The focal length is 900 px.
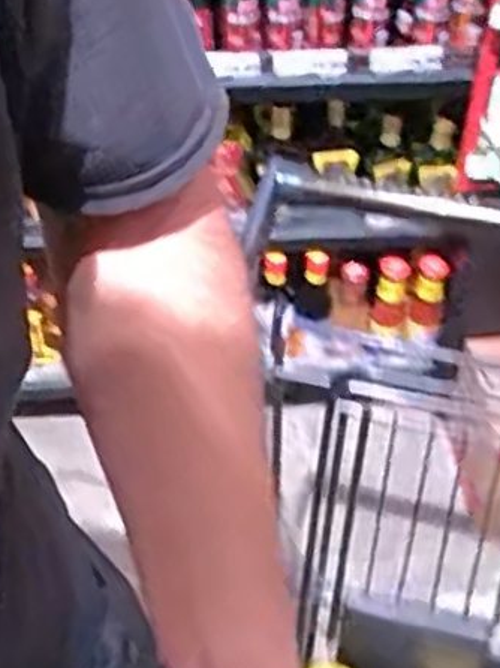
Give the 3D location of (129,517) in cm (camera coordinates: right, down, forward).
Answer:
(-5.4, 8.1, 41.4)

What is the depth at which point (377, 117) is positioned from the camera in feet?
4.038

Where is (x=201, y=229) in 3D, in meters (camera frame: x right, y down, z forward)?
(-0.021, -0.046, 0.388)

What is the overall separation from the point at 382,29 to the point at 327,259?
0.384 m

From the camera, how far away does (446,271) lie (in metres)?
1.394

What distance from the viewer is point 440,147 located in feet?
3.991

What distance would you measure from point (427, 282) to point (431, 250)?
0.053 m

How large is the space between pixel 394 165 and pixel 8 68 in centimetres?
104.3

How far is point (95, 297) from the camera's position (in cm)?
39.1

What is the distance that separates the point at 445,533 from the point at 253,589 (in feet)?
1.121

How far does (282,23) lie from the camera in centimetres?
106.3

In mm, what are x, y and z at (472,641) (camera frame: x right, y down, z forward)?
(169, 232, 701)

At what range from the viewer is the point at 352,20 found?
107.3cm

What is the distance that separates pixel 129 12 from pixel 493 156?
829 millimetres

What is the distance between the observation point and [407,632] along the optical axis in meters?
0.708

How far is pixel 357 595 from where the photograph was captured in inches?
28.28

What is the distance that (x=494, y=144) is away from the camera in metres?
1.050

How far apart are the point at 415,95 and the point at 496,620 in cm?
72.2
